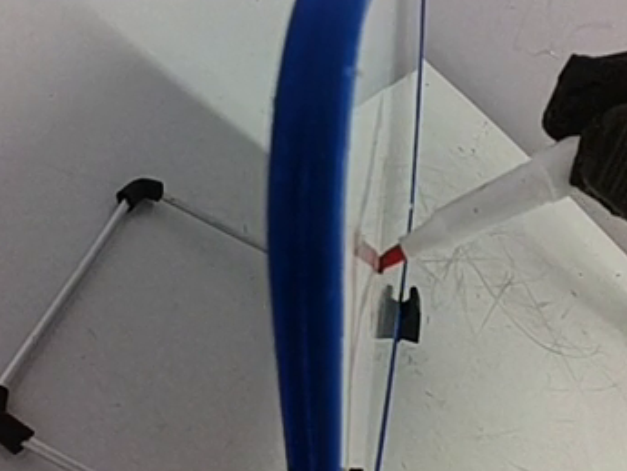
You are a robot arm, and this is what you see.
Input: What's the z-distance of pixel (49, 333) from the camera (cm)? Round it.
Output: 23 centimeters
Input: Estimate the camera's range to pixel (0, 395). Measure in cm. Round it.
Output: 20 centimeters
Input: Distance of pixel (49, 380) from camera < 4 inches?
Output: no
